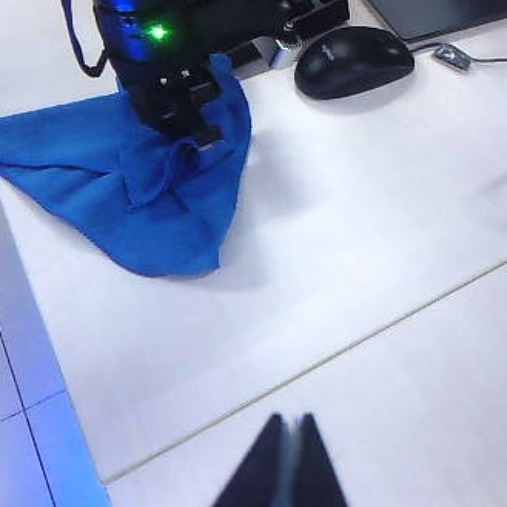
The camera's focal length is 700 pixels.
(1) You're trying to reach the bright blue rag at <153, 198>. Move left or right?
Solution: left
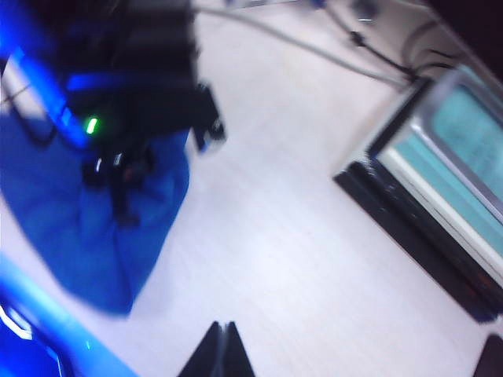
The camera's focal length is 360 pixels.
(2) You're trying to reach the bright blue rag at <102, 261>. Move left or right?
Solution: left
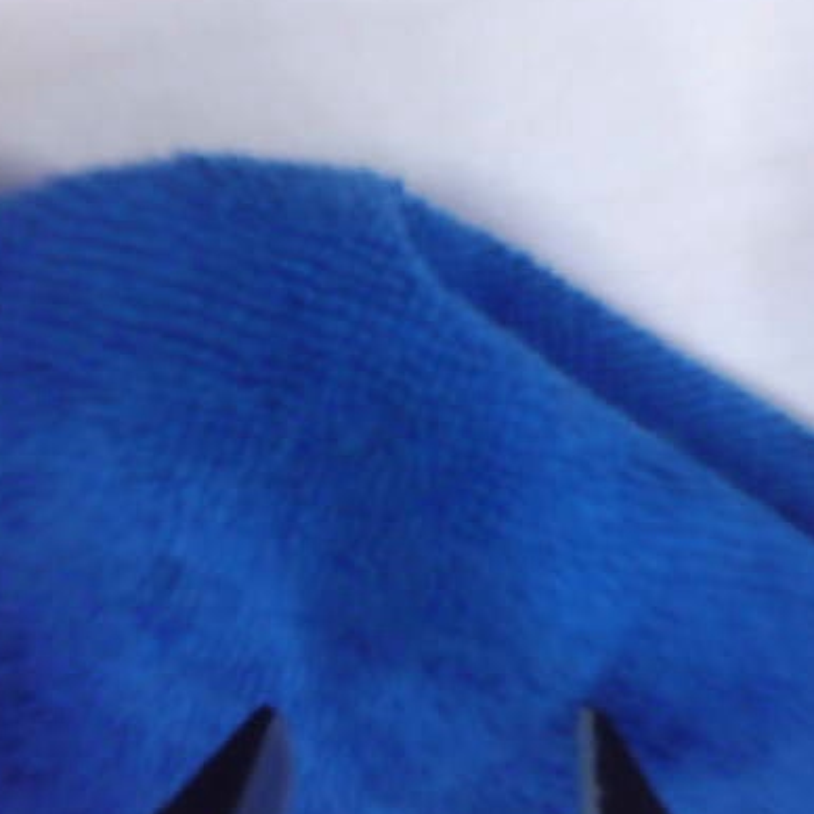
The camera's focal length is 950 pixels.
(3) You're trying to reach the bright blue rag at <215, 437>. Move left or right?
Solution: left
